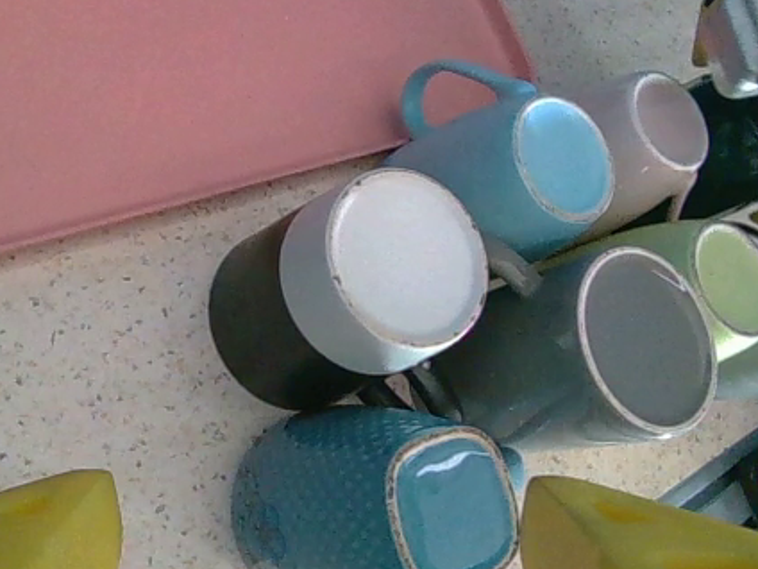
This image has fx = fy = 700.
**Told to pick the object farther right in the photo, which should the robot choose: the mug at (370, 510) or the looped handle at (510, 86)?**
the looped handle

**To keep a tool well away from the mug at (370, 510), on which side of the looped handle at (510, 86) should it wait, right or left in the image?**
right

**If this photo were printed and then turned round through a full circle, which side would the pink tray at (84, 27) be on, left or right?**
left

**Turning the camera which way, right or left, would fail to move the pink tray at (84, 27) toward the centre of the frame?**
right

